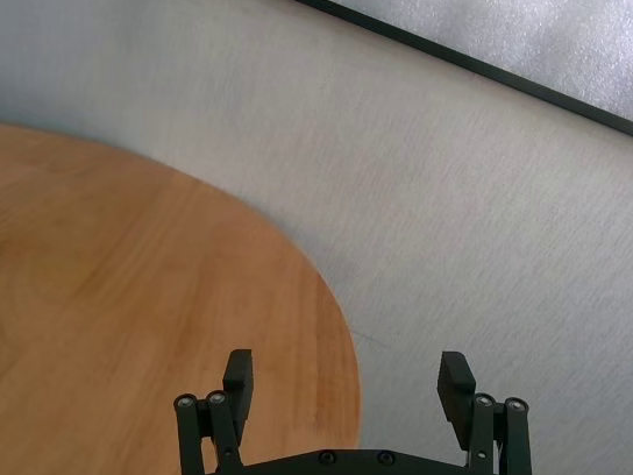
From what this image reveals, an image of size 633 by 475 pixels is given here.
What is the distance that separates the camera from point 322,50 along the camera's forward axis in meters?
0.497

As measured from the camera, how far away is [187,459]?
0.118 m

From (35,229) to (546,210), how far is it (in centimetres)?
51.0

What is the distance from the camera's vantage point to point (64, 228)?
41.6 cm

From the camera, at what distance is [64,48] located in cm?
57.4

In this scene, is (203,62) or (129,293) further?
(203,62)

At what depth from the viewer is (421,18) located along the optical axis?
442 millimetres

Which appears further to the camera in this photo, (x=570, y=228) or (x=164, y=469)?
(x=570, y=228)

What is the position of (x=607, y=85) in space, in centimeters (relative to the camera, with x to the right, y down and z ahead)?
(27.0, -14.1, 42.3)

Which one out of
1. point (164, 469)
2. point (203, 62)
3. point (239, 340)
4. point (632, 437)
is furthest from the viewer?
point (632, 437)

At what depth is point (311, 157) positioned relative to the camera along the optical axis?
21.59 inches

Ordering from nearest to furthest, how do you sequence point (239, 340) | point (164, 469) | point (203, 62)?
point (164, 469)
point (239, 340)
point (203, 62)

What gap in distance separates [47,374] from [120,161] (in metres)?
0.343

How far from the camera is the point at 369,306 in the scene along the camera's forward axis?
60.5cm

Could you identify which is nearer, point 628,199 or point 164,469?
point 164,469

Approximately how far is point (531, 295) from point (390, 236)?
0.592 feet

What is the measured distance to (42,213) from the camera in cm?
42.3

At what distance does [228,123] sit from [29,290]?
0.302 meters

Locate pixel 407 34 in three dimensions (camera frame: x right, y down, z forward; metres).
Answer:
(0.088, -0.196, 0.443)

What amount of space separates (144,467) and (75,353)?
0.317 feet

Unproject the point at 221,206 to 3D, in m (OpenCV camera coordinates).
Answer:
(-0.114, -0.037, 0.552)

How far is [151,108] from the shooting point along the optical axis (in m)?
0.577

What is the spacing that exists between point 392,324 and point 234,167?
11.38 inches
